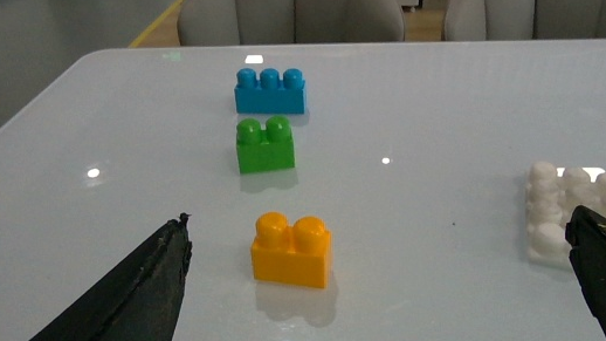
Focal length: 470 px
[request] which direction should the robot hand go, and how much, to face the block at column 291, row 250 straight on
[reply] 3.5 cm to the left, 21.9 cm down
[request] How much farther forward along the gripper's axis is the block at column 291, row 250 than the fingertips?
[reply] ~19.8 cm
